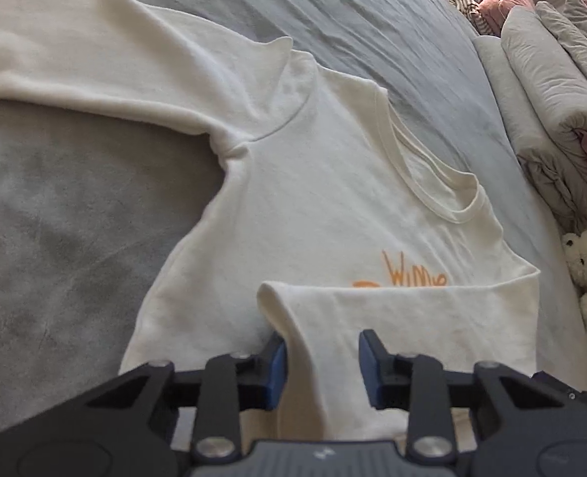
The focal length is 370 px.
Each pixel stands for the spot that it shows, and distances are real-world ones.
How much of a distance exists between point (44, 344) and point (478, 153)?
1.704ft

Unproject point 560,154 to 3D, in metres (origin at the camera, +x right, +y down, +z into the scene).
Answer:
(0.545, -0.180, 0.608)

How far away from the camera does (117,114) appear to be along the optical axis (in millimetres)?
152

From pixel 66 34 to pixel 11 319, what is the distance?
148 mm

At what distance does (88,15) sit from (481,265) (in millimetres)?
380

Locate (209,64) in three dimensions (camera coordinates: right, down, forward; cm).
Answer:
(-5.0, -10.1, 19.6)

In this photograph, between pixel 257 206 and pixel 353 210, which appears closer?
pixel 257 206

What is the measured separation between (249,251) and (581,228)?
0.908 meters

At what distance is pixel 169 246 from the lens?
15.2 cm

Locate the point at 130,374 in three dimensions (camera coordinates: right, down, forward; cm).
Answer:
(-4.4, 3.5, 8.7)

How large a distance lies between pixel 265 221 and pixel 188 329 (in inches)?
2.71

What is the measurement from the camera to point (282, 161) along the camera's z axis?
8.16 inches

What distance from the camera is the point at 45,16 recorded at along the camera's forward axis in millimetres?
145

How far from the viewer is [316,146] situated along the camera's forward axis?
233mm

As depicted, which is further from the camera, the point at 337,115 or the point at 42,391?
the point at 337,115

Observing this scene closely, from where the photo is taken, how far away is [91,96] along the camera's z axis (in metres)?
0.146

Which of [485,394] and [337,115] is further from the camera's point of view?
[337,115]

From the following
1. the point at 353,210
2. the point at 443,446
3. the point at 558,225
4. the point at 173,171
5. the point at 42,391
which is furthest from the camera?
the point at 558,225

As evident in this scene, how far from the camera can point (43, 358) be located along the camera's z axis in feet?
0.340

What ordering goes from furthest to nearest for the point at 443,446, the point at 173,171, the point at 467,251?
the point at 467,251, the point at 173,171, the point at 443,446

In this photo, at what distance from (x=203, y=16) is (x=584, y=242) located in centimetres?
77.7

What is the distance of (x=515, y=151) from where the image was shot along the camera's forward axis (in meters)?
0.643

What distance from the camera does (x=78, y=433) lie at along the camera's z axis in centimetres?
5.7
